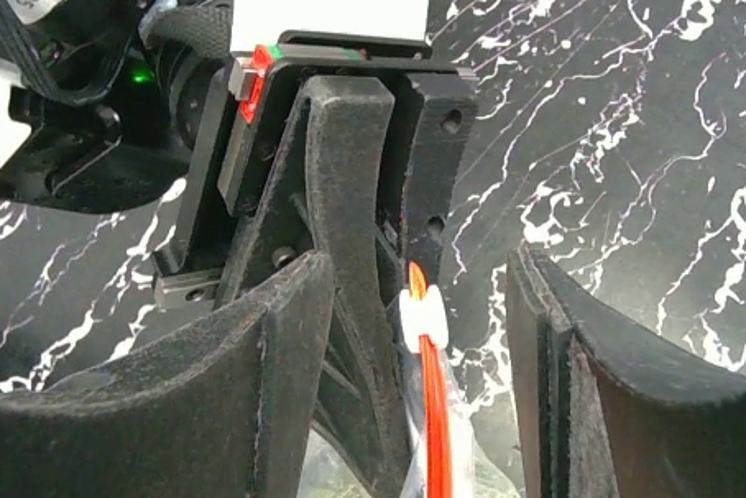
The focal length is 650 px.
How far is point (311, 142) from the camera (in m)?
0.16
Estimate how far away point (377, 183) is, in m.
0.18
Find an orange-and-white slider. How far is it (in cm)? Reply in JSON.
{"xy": [424, 318], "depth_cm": 18.5}
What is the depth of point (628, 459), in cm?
6.5
